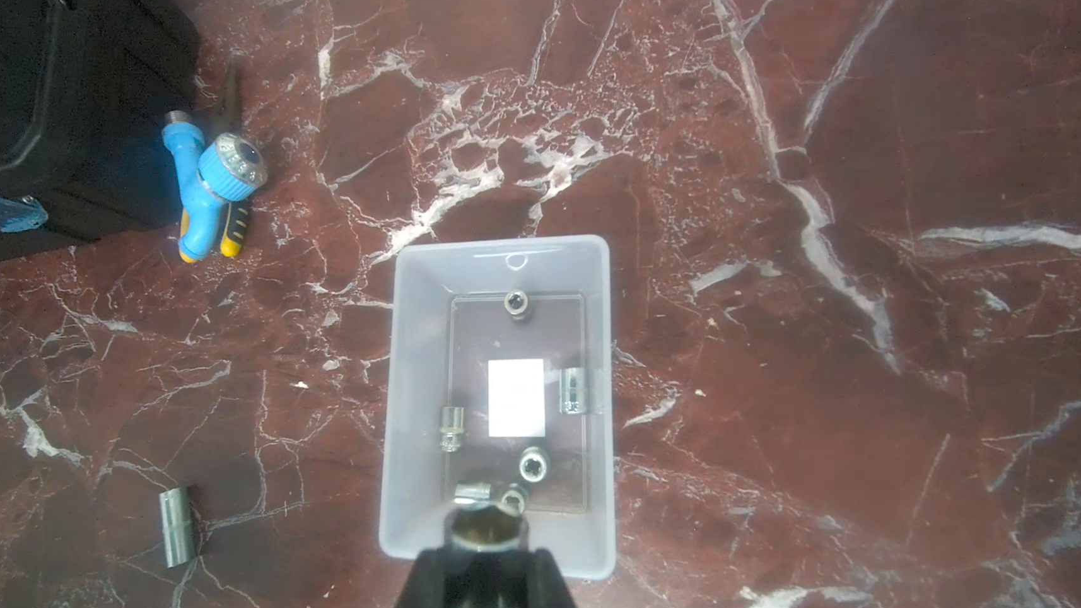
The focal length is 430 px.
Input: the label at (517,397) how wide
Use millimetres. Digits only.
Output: 36
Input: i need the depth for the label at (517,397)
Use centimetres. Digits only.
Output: 27.2
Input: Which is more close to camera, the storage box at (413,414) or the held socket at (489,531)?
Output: held socket
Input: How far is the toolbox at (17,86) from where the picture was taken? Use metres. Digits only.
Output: 0.242
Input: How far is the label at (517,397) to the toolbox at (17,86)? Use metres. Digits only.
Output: 0.335
